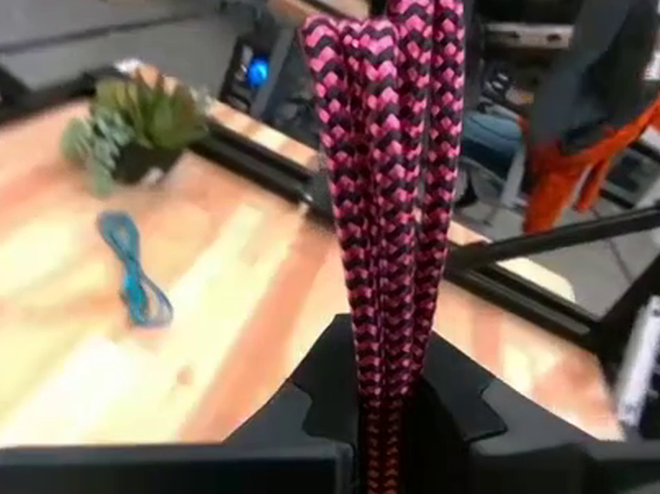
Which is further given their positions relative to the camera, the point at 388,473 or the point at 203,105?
the point at 203,105

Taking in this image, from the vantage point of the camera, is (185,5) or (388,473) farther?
(185,5)

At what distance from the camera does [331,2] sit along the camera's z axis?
6.591 feet

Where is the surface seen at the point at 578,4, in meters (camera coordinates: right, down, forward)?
(0.118, -0.115, 0.251)

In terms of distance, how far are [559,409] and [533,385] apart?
0.034 meters

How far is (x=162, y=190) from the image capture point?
566 millimetres

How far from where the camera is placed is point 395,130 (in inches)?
2.57

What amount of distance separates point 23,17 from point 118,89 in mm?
2863

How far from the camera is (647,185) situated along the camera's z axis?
4792mm

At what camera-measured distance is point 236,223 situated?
575 mm

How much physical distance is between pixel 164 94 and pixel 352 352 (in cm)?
47.9

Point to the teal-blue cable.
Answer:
(133, 267)

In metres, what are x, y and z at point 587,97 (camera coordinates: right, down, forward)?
(0.108, -0.063, 0.222)

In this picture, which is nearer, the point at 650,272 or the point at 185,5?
the point at 650,272

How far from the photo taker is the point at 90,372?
1.171 feet

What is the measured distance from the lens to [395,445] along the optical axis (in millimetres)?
82

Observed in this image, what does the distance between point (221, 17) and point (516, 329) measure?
4.309 metres

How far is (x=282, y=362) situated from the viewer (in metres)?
0.439
